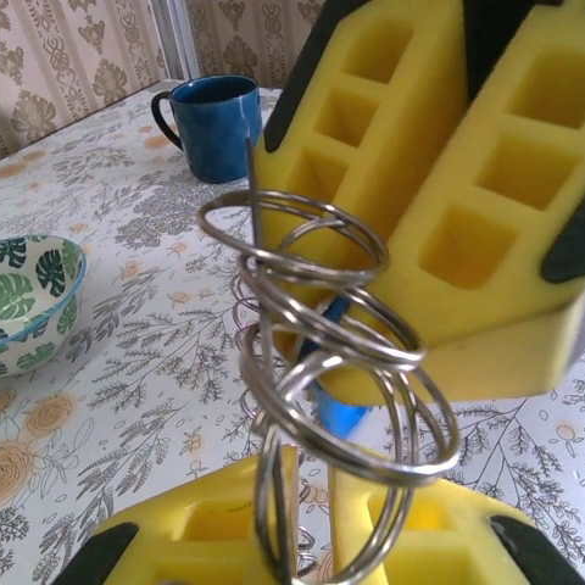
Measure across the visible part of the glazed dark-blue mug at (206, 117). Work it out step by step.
Actual size ≈ 11.4 cm
Edge pixels: (203, 78), (213, 183)
Apparent size = sqrt((213 - 203)^2 + (183 - 78)^2) = 105 px
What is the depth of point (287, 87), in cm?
8.6
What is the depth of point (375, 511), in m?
0.072
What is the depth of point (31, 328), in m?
0.268
